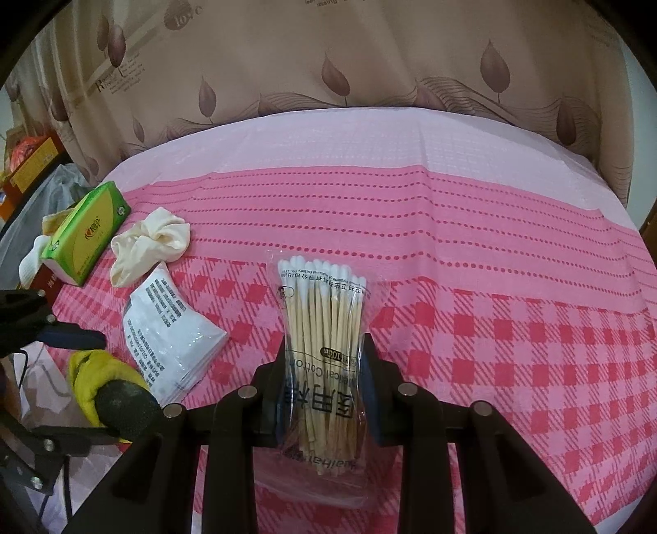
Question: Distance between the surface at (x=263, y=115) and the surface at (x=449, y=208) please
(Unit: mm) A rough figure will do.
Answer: About 392 mm.

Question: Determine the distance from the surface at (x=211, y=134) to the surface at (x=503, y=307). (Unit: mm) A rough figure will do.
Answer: The distance is about 508 mm.

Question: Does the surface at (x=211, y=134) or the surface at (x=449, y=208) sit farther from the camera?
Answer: The farther one is the surface at (x=211, y=134).

